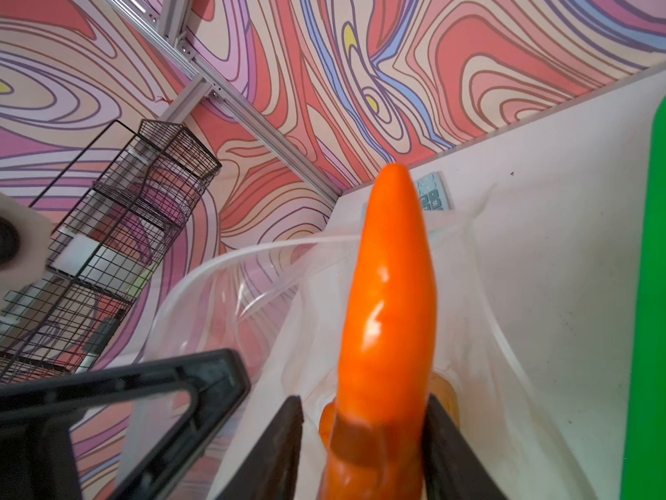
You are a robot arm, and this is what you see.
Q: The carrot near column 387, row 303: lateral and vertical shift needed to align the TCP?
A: Right 0.8 cm / up 4.7 cm.
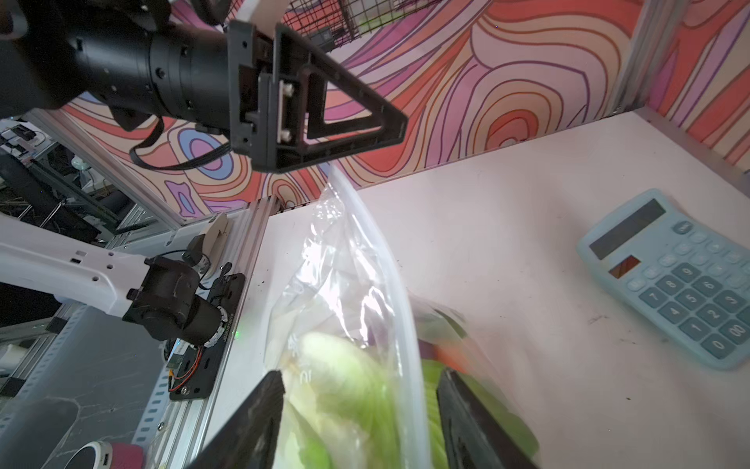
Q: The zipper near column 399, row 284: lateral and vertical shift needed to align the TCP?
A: Right 1.8 cm / up 2.2 cm.
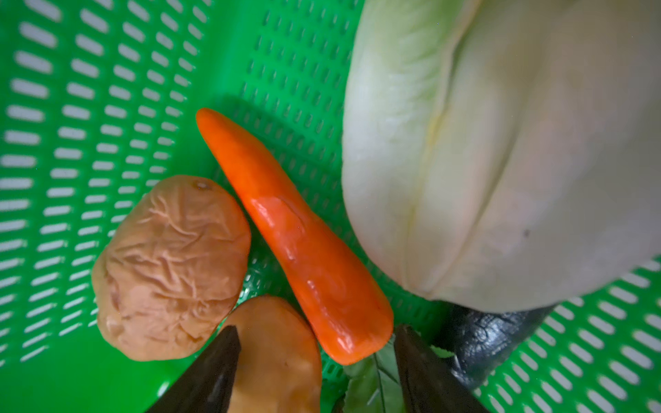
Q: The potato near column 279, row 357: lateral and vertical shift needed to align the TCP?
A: Left 1.5 cm / down 1.0 cm.
